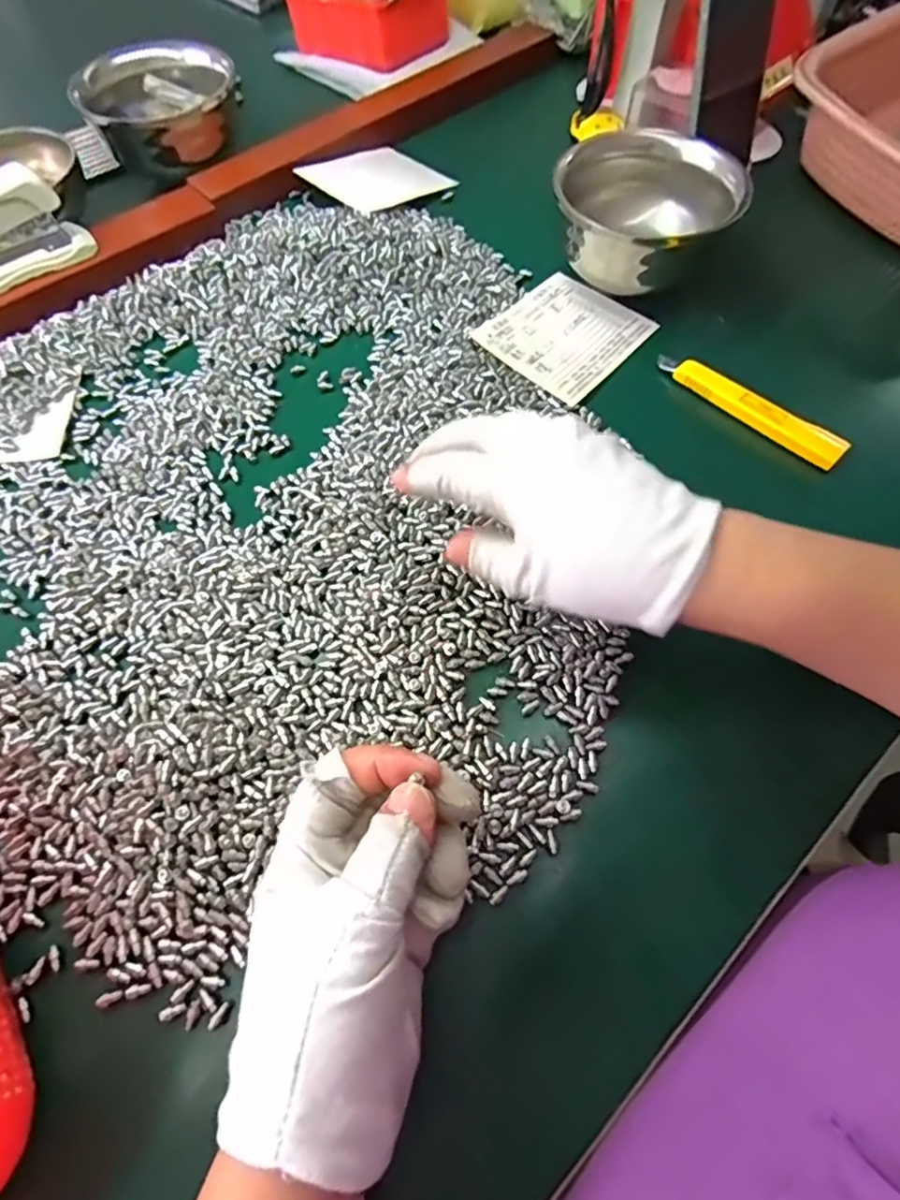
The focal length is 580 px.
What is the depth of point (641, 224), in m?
0.372
